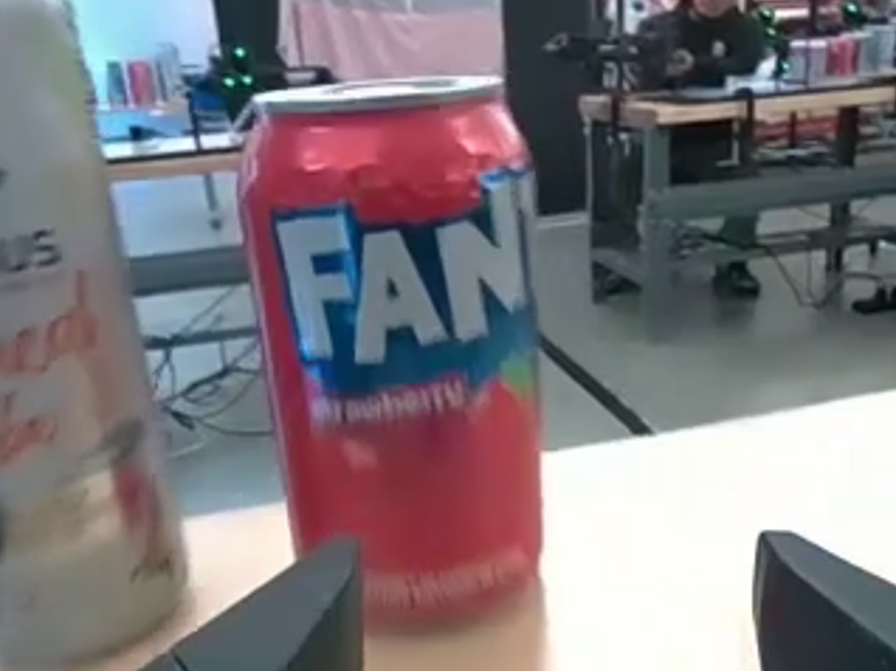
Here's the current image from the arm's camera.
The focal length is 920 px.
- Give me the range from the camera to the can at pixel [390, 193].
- It's roughly 178 mm from the lens.
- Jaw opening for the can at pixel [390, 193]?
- About 61 mm.
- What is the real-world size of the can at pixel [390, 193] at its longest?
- Somewhere around 120 mm.
